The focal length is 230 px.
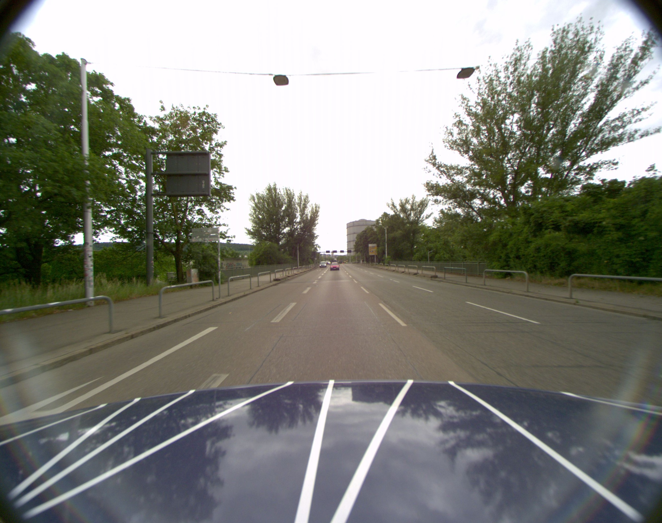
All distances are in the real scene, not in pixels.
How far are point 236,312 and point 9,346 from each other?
192 inches

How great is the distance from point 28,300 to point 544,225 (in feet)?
69.0

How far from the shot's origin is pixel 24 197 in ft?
27.3

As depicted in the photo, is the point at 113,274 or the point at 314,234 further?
the point at 314,234

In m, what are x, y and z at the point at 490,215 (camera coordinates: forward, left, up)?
(19.55, -13.29, 4.10)

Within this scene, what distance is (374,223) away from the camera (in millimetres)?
63192

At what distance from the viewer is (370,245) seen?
225ft

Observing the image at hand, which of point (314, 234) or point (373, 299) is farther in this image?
point (314, 234)

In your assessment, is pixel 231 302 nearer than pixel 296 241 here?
Yes

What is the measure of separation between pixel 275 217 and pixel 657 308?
5637 centimetres

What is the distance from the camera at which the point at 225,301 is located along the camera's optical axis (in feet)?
33.5

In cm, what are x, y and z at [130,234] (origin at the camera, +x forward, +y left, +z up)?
(1676, 1456, 215)

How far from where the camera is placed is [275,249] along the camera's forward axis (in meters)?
47.7

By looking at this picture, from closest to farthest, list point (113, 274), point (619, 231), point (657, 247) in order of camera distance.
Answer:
point (657, 247) < point (619, 231) < point (113, 274)

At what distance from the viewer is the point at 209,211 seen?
66.4 ft

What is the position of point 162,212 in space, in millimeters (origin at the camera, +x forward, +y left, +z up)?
(17788, 12979, 3960)

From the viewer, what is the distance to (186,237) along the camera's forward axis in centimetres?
1852

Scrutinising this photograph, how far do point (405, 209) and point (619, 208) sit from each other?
45346 mm

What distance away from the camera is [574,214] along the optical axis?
35.2 feet

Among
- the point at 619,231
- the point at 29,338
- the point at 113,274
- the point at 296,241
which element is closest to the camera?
the point at 29,338

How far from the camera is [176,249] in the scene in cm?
1744

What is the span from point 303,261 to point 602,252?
6359 centimetres

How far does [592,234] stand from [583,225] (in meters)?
1.12
